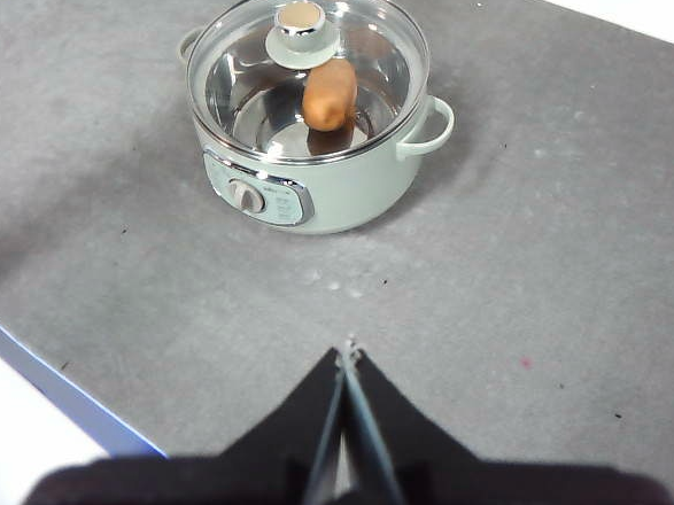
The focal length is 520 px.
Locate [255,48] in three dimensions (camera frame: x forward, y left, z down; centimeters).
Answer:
(56.8, 8.8, -22.1)

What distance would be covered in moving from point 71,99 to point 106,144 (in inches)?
3.93

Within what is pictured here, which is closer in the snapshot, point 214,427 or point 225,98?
point 214,427

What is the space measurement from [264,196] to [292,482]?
446 mm

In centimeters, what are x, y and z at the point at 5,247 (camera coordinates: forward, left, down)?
(58.6, 36.7, -0.6)

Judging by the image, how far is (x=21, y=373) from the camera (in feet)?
1.69

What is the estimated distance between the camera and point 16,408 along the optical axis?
1.632 ft

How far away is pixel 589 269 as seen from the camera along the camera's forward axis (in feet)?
1.75

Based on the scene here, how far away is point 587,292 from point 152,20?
0.69 metres

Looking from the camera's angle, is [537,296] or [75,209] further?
[75,209]

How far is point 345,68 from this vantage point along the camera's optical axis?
55.7 cm

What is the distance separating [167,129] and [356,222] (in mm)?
291

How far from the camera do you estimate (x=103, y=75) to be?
71.6 centimetres

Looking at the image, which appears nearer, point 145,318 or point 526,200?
point 145,318

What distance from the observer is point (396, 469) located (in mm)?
74

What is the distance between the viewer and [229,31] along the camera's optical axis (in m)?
0.55

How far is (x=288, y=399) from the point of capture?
0.323 ft

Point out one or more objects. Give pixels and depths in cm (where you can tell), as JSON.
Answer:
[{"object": "pot", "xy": [311, 169], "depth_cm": 46.2}, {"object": "blue strip", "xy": [52, 374]}, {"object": "orange-brown potato", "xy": [328, 94], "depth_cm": 54.1}]
